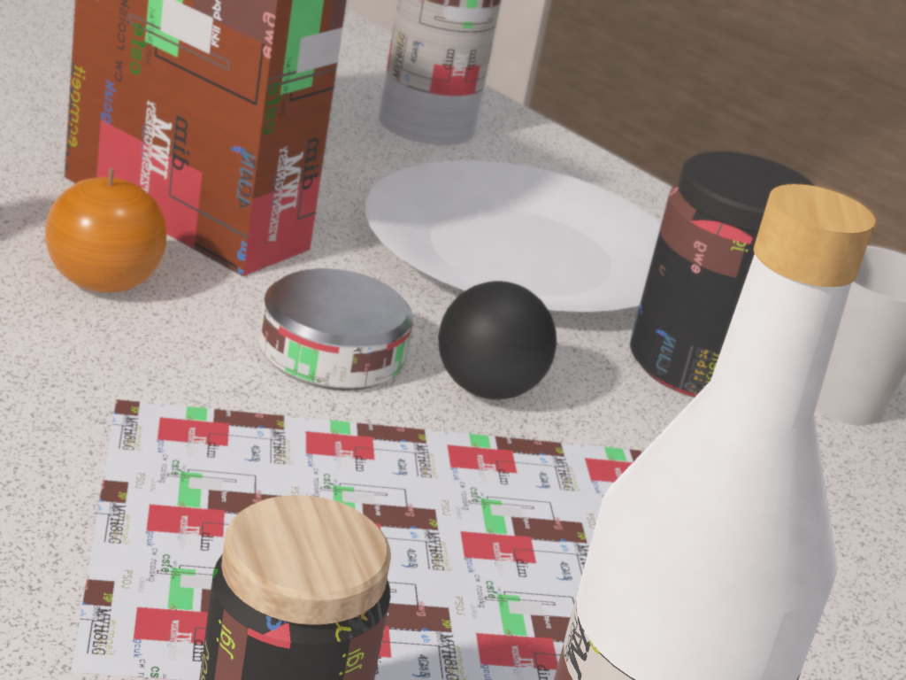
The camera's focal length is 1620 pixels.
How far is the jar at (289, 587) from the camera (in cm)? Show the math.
Real span ≈ 6.5 cm
Opposite edges: (211, 587), (389, 587)
Span in the image = 389 - 211 = 178 px
Distance = focal length * real span / span in the image = 1620 * 6.5 / 178 = 59.2 cm
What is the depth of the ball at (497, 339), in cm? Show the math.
Real span ≈ 6.5 cm
Opposite edges: (448, 373), (546, 307)
Span in the image = sqrt((546 - 448)^2 + (373 - 307)^2) = 118 px
Distance = focal length * real span / span in the image = 1620 * 6.5 / 118 = 89.2 cm
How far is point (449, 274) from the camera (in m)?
1.014
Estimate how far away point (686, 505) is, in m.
0.479
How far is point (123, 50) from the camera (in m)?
0.993
